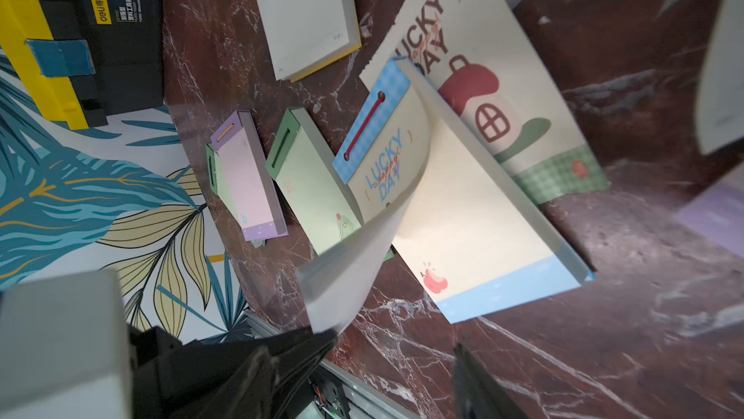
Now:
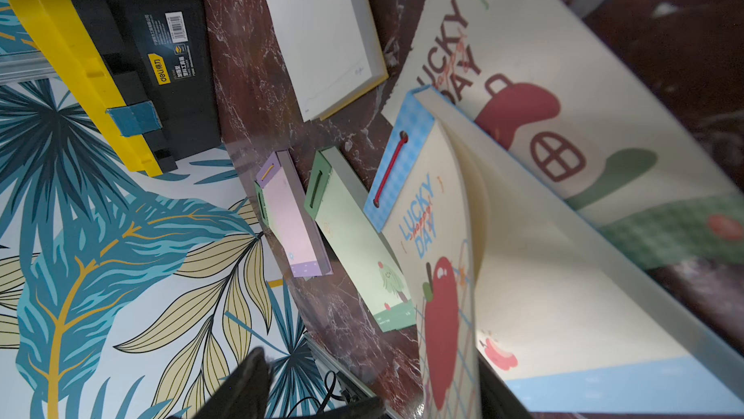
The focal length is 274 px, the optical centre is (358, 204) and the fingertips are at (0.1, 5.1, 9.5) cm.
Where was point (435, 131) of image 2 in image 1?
[410, 92]
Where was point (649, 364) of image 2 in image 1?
[530, 266]
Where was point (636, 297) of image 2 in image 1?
[527, 218]
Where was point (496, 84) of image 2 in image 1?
[457, 63]
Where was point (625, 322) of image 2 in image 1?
[518, 239]
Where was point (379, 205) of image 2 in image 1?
[349, 159]
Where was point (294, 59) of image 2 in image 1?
[274, 16]
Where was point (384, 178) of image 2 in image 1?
[358, 133]
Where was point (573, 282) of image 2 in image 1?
[492, 210]
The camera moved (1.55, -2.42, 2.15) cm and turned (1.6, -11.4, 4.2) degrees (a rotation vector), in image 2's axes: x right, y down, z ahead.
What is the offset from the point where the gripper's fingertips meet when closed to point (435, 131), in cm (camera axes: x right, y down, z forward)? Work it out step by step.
Match in image 1: (410, 92)
Lens distortion: small, but non-square pixels can throw off triangulation
Depth ≈ 12.2 cm
Right of the camera ≈ 3.4 cm
Down from the camera ≈ -3.0 cm
Offset = (right, down, depth) - fingertips = (3.4, -3.0, 12.2) - (0.1, 5.1, 9.5) = (3.3, -8.1, 2.7) cm
Between the fingers? no
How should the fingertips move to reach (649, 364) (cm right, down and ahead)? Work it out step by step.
Match in image 1: (530, 266)
Lens distortion: small
Without the rotation = (530, 266) rotated by (-1.6, 11.4, -4.2) degrees = (625, 268)
Shift in y = 268 - 364 = -96 px
Pixels from centre = 268 - 204 = 64 px
Depth = (focal length · move down - pixels from centre · move ahead) / shift = (274 · (-2.42) - 64 · 2.15) / (-96) = (-663.08 - 137.6) / (-96) = -800.68 / (-96) = 8.3 cm
Right of the camera ≈ 8.9 cm
Down from the camera ≈ 4.6 cm
Offset = (right, down, depth) - fingertips = (8.9, 4.6, 8.3) - (0.1, 5.1, 9.5) = (8.8, -0.5, -1.2) cm
Between the fingers? no
